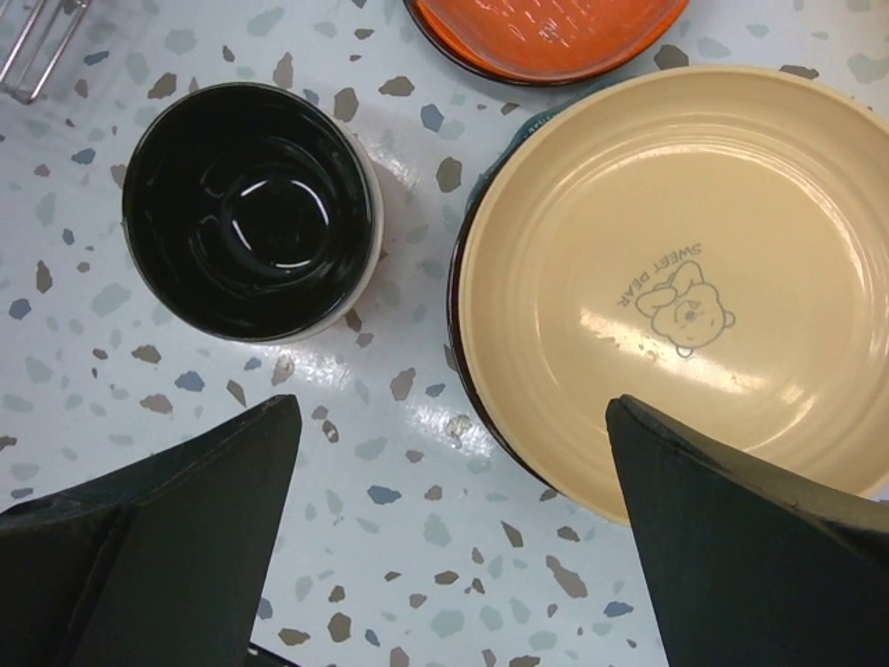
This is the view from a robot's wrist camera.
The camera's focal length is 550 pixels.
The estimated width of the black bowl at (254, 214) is 4 inches.
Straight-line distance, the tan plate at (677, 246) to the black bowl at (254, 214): 8 inches.
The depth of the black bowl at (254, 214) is 11 inches.
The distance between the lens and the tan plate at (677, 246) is 10 inches.
